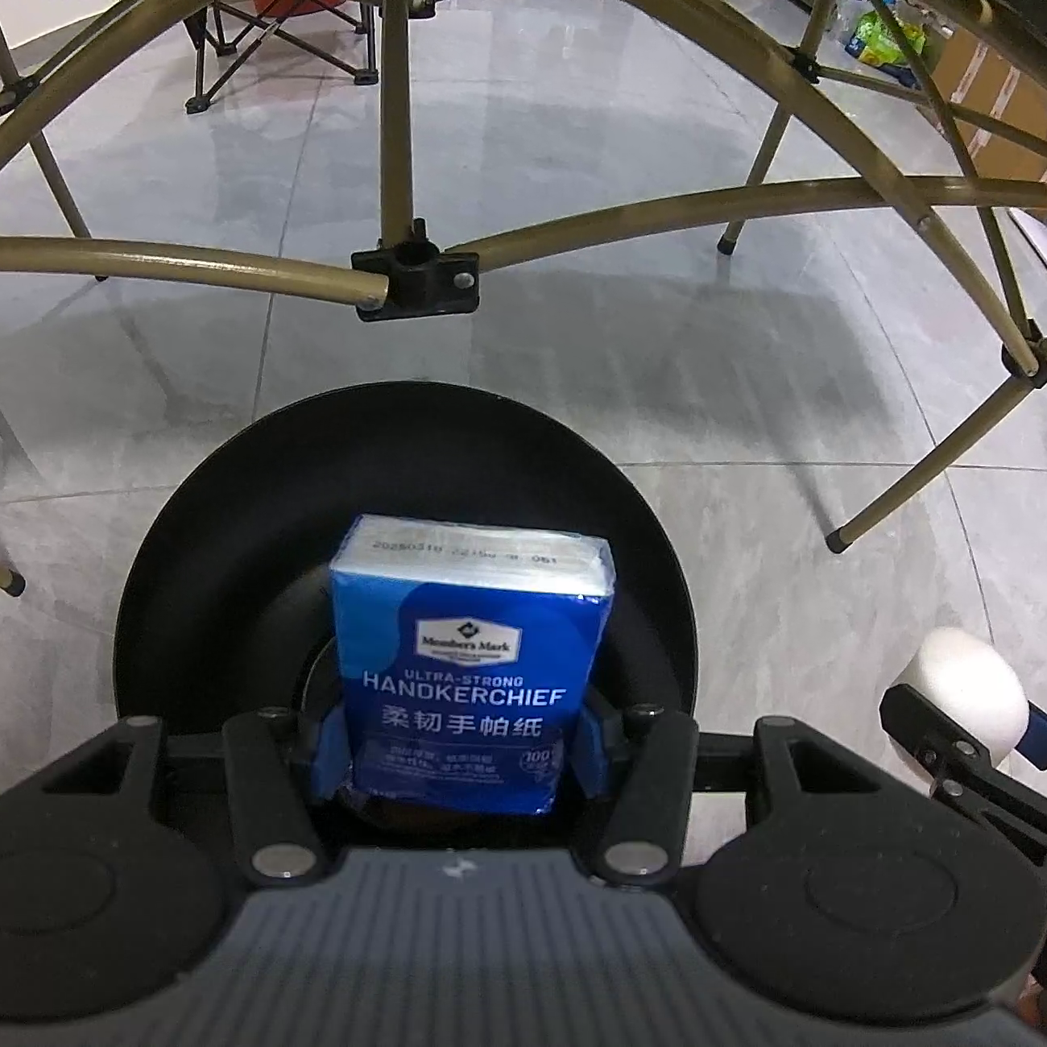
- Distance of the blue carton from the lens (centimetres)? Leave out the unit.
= 10.9
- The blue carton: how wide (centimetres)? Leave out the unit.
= 4.8
